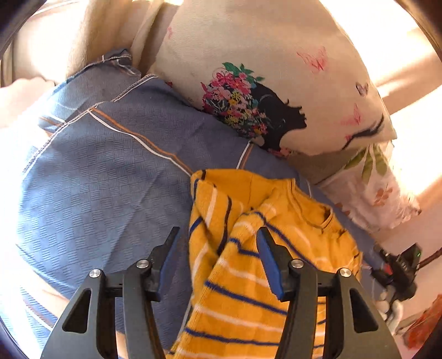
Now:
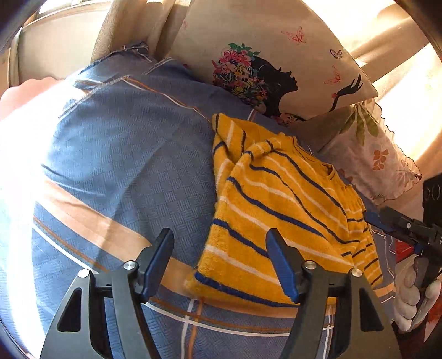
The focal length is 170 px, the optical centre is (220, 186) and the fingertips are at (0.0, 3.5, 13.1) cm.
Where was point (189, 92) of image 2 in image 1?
[169, 129]
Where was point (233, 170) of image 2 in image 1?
[213, 272]
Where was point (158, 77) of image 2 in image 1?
[133, 106]
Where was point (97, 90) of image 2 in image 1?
[56, 134]
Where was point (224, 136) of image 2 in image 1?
[203, 211]
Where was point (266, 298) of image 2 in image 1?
out of view
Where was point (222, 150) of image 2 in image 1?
[199, 232]
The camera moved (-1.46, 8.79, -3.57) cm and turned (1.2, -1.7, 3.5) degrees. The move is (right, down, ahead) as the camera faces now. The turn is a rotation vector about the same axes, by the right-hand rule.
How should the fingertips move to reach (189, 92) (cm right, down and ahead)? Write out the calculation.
In image 1: (169, 129)
Lens distortion: too large to triangulate
Estimated depth ~ 25.0 cm
Right of the camera ~ -5.1 cm
Down from the camera ~ -15.5 cm
Offset = (right, down, depth) - fingertips = (-5.1, -15.5, 25.0) - (0.0, 3.5, 13.1) = (-5.1, -19.0, 11.9) cm
Between the fingers? no
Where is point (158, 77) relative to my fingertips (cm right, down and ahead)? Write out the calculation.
In image 1: (133, 106)
Lens distortion: too large to triangulate
Estimated depth ~ 23.5 cm
Right of the camera ~ -10.6 cm
Down from the camera ~ -18.7 cm
Offset = (right, down, depth) - fingertips = (-10.6, -18.7, 23.5) - (0.0, 3.5, 13.1) = (-10.6, -22.2, 10.4) cm
Between the fingers? no
